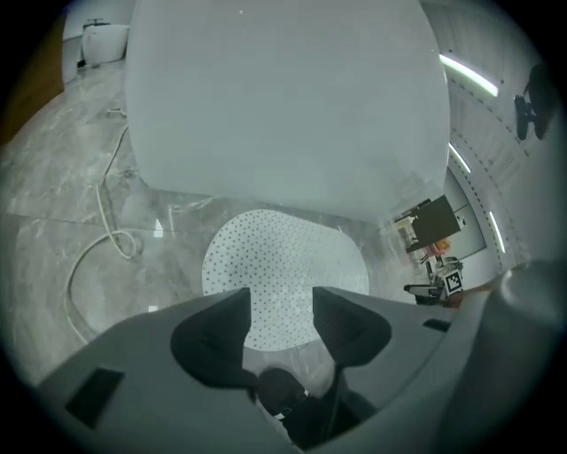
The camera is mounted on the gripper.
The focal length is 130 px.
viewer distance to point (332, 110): 21.8 centimeters
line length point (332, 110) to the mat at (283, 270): 40.5 centimeters
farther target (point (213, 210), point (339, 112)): point (213, 210)
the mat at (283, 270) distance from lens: 36.0 centimeters
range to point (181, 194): 30.5 centimeters
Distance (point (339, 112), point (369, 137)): 12.7 centimeters
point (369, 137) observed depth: 28.2 centimeters
